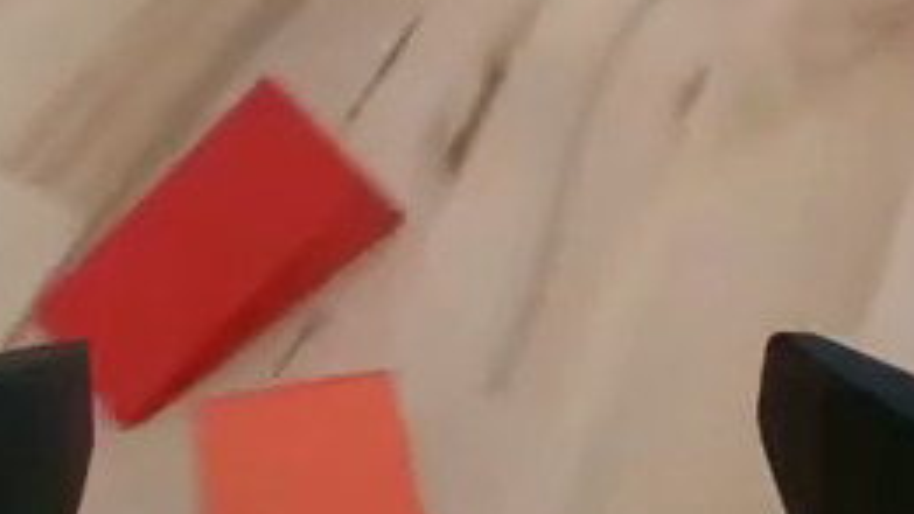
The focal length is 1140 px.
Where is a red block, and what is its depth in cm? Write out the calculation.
Pixel: (211, 246)
Edges: (151, 190), (267, 326)
Span in the image = √((267 - 151)² + (326 - 190)²) = 179 px
Actual span ≈ 3.2 cm
Distance from the camera = focal length × actual span / span in the image = 1140 × 3.2 / 179 = 20.4 cm
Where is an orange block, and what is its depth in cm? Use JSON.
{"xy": [313, 498], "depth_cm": 15.5}
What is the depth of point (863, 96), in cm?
22.6
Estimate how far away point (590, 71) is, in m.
0.229
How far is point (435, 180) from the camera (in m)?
0.217
